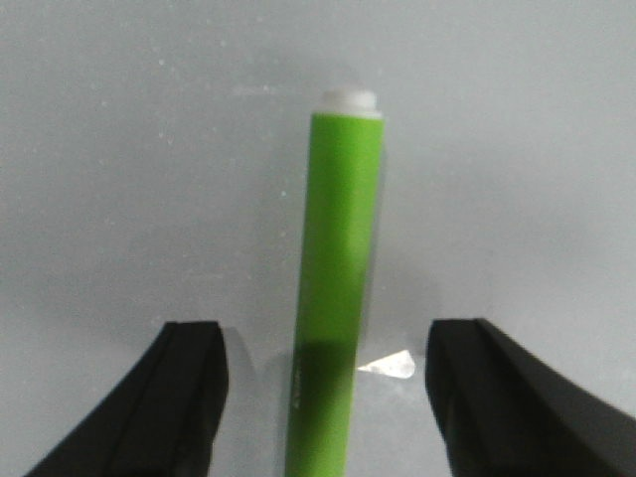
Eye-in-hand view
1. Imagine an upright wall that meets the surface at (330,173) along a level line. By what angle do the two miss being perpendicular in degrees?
20 degrees.
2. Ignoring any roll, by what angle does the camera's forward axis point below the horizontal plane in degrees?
77 degrees.
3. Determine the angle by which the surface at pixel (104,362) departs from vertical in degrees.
90 degrees.
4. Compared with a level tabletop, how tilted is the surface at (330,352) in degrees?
2 degrees.
